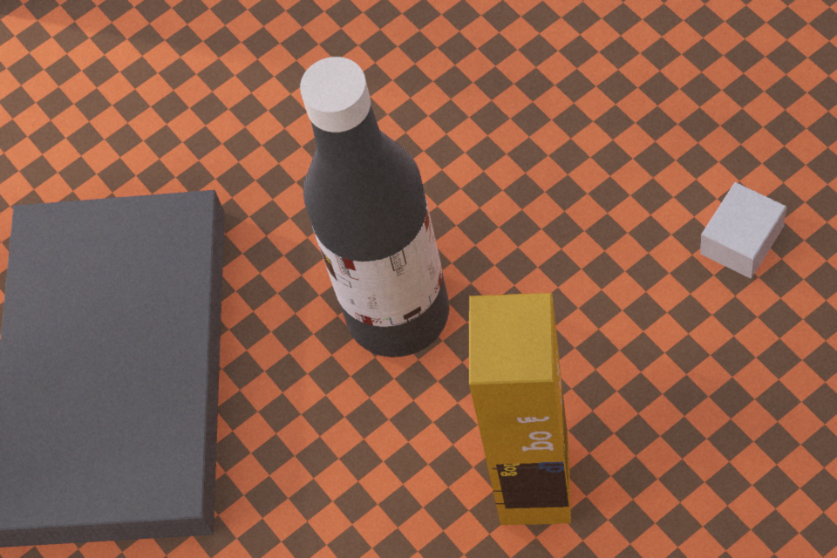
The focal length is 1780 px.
Q: Could you tell me how far apart the box at (111, 369) and the block at (743, 230) really are? Measure in cm. Just the number.
A: 35.8
Q: Could you tell me how far apart the bottle at (370, 218) and the spot at pixel (110, 255) really are? Measure in cm. Just the number.
A: 21.5
Q: Could you tell me how far apart the spot at pixel (570, 506) and the spot at pixel (233, 331) really are? Measure in cm. Just the number.
A: 22.0
Q: Could you tell me how far apart the spot at pixel (190, 497) and the spot at pixel (81, 37) really are? Measure in cm. Just the number.
A: 33.9
Q: Could you tell me how far apart the spot at pixel (124, 502) and the spot at pixel (356, 176) really are? Measure in cm. Just the number.
A: 23.2
Q: Give the depth of the spot at pixel (233, 331) relative to the camera. Measure in cm. Just the number.
A: 102.0
Q: Say the depth of the spot at pixel (190, 497). Measure in cm. Just the number.
A: 94.6
